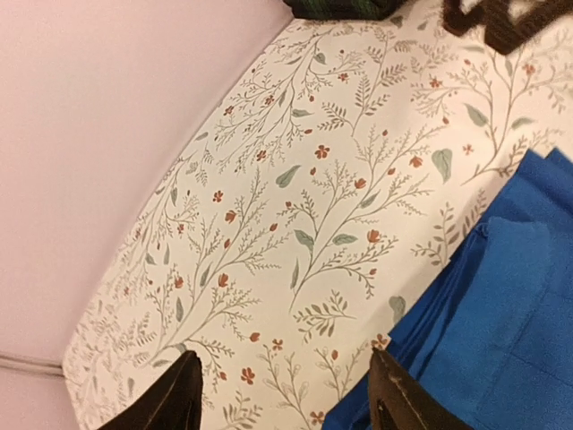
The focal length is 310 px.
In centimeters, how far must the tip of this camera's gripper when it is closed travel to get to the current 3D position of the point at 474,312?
11.8

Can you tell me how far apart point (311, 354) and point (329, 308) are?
4.2 cm

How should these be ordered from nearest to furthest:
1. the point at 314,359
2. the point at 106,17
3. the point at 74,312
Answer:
1. the point at 314,359
2. the point at 106,17
3. the point at 74,312

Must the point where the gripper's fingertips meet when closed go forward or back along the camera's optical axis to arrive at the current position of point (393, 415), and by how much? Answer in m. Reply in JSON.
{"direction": "back", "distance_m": 0.024}

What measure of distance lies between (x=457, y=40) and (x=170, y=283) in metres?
0.45

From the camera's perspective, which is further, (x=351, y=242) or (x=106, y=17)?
(x=106, y=17)

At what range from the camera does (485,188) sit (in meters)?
0.21

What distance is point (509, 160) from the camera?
20.6 cm

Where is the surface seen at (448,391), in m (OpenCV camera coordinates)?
(0.091, 0.099, 0.131)

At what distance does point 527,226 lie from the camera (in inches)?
5.14

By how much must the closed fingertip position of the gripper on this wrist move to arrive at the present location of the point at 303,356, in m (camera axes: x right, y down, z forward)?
(0.016, 0.073, 0.148)

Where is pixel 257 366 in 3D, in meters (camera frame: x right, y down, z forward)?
(-0.025, 0.145, 0.259)

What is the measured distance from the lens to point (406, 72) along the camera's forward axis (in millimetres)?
293

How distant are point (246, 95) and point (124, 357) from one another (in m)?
0.42

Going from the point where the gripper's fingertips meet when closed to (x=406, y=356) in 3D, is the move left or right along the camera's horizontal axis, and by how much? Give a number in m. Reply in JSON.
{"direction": "right", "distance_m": 0.075}

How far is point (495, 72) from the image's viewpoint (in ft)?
0.77

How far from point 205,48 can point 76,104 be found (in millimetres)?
215

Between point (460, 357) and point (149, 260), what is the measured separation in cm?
39.7

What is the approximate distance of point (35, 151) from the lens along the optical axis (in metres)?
0.33

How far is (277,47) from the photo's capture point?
440 millimetres

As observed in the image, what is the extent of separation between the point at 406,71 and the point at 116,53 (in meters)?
0.38

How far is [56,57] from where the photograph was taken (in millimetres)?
295

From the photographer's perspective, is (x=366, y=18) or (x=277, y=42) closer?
(x=366, y=18)

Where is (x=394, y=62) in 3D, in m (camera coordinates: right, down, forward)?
(0.127, -0.171, 0.308)

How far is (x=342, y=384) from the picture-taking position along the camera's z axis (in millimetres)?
214

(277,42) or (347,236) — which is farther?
(277,42)

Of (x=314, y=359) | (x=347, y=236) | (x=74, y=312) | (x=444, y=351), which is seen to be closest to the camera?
(x=444, y=351)
